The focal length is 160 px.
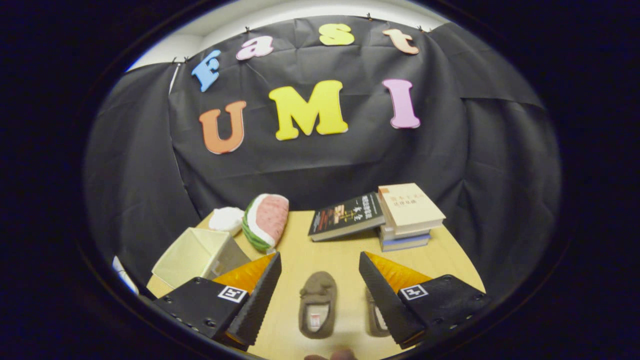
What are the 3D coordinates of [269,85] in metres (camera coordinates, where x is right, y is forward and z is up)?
(-0.286, 0.647, 0.574)

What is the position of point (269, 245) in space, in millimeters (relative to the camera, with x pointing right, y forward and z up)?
(-175, 452, -226)

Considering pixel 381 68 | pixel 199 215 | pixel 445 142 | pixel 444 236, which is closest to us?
pixel 444 236

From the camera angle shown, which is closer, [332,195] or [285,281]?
[285,281]

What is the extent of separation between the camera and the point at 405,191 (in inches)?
21.57

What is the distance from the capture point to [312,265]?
411 millimetres

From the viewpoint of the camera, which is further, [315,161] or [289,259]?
[315,161]

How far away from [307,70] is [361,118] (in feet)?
1.318

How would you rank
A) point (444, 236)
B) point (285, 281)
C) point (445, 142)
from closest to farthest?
point (285, 281) → point (444, 236) → point (445, 142)

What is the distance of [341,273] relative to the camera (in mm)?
369

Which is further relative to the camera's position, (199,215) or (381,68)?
(199,215)

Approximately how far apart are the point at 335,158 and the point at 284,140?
270 millimetres

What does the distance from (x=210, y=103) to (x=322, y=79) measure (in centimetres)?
70.3

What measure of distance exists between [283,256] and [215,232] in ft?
0.766

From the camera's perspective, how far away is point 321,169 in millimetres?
787

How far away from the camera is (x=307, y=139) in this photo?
746 mm

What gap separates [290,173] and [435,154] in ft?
2.629

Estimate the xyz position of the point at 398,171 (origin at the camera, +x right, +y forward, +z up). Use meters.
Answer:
(0.384, 0.781, 0.066)

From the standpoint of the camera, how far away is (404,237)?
1.348 ft

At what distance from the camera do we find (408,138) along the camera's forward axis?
0.712m

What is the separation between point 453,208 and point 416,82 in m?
0.901

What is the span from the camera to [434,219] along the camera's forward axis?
14.38 inches

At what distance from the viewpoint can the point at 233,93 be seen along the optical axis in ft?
2.183
